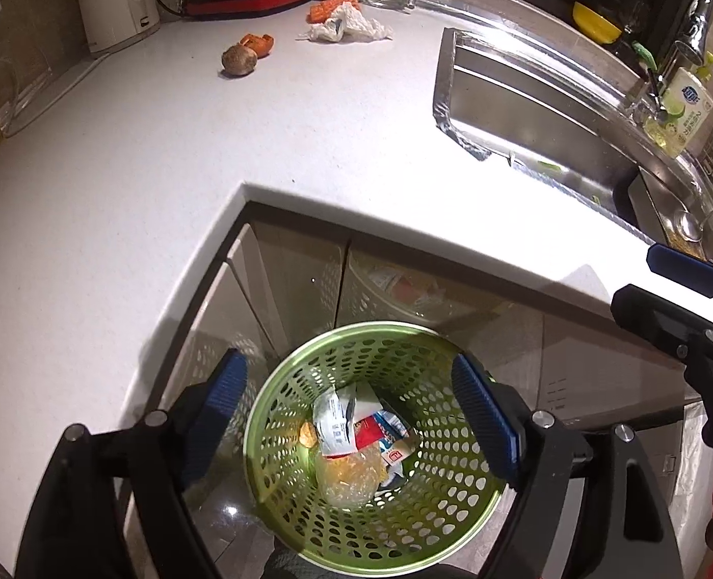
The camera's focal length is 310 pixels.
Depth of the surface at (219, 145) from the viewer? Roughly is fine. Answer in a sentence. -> The distance between the lens and the surface at (219, 145) is 19 centimetres.
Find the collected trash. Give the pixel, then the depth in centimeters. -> (354, 440), 43 centimetres
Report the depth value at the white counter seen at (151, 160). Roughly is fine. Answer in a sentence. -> From the viewpoint of this photo, the white counter seen at (151, 160) is 18 centimetres away.
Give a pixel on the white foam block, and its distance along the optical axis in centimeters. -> This image doesn't seem to have a white foam block in it.
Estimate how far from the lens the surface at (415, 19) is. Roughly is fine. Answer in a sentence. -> The surface at (415, 19) is at a depth of 38 centimetres.
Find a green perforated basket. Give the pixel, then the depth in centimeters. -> (461, 522), 25 centimetres
